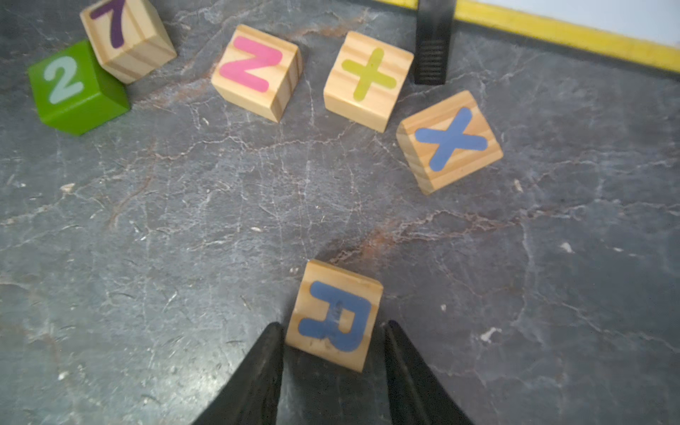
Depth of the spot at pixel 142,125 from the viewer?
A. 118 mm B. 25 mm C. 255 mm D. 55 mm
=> A
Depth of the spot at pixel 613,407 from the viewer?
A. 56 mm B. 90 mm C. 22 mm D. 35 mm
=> B
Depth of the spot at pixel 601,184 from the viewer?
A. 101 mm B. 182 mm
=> A
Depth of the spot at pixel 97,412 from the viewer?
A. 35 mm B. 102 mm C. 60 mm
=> B
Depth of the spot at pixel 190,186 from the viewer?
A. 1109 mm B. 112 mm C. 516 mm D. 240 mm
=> B
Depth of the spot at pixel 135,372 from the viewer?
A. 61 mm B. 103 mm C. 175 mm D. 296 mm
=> B
